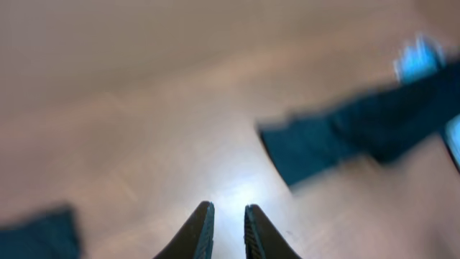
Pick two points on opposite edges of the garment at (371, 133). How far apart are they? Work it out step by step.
Real size ≈ 20.0 cm
Opposite edges: (358, 96), (382, 163)
Apparent size = √((382 − 358)² + (163 − 96)²) = 71 px
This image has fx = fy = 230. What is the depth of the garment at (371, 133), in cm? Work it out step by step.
Distance = focal length × real size / apparent size = 230 × 20.0 / 71 = 64.8 cm
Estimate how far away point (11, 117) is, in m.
0.61
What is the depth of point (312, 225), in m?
0.52
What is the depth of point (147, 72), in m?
0.66
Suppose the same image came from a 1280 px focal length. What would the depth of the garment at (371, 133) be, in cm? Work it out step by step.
Distance = focal length × real size / apparent size = 1280 × 20.0 / 71 = 360.6 cm
